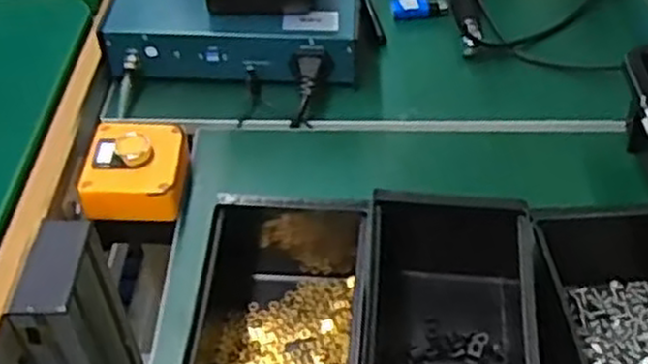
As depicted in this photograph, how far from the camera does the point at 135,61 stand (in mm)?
711

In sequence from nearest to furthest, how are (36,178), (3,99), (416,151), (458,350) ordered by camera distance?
(458,350)
(36,178)
(416,151)
(3,99)

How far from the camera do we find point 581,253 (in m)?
0.581

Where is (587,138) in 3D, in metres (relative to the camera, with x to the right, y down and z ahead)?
(0.228, -0.037, 0.665)

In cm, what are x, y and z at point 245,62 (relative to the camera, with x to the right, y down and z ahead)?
(-7.1, -10.9, 71.3)

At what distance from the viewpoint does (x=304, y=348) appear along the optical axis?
0.526m

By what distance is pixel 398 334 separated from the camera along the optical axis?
0.533m

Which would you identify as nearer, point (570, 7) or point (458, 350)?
point (458, 350)

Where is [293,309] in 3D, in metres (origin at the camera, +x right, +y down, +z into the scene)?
(-0.022, 0.090, 0.550)

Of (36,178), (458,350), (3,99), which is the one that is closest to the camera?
(458,350)

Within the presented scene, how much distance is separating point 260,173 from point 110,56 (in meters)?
0.183

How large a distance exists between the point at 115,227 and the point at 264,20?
233 millimetres

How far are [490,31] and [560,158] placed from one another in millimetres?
190

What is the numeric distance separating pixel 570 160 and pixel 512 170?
51 millimetres

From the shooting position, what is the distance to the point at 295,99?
70.9 centimetres

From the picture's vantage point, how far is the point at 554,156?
0.660 meters

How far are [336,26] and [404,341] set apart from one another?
0.988ft

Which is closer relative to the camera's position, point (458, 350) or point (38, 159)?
point (458, 350)

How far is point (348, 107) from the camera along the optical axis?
0.706 m

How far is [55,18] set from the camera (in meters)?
0.813

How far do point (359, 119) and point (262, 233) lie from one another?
17.8cm

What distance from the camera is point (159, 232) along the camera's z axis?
0.608m

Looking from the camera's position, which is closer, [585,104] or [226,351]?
[226,351]
